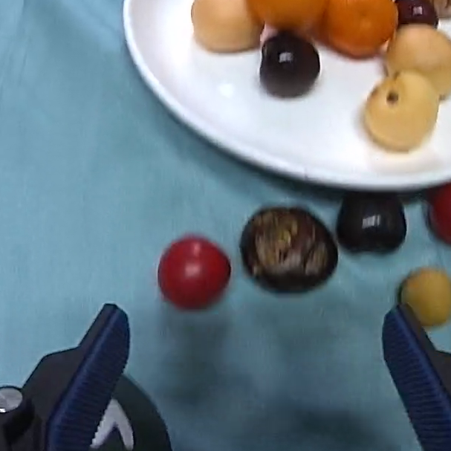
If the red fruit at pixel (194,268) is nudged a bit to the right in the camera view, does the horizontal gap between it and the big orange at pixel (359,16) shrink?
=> Yes
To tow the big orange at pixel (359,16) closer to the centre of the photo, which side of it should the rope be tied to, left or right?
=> Left
